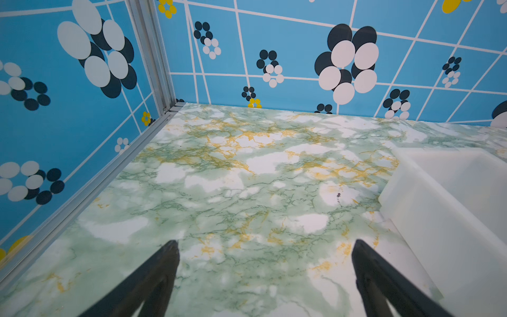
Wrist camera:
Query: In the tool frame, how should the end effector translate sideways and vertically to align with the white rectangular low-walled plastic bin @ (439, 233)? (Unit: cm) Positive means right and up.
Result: 16.5, -5.3
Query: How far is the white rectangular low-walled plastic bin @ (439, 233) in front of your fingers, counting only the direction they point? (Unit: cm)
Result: 5.1
